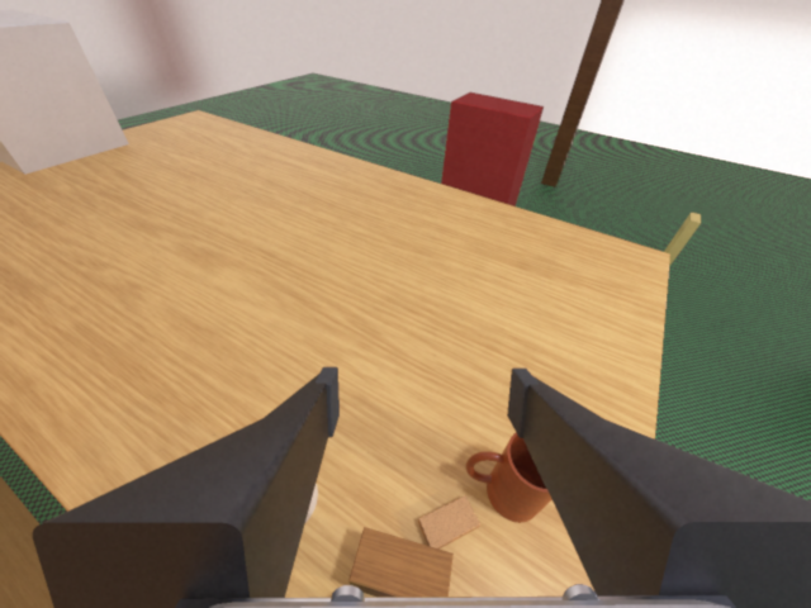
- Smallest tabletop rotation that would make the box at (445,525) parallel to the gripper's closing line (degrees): 24
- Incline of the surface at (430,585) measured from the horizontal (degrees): 0
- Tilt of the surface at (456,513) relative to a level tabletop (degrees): 0
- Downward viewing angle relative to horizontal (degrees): 44
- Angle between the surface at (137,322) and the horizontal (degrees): 0
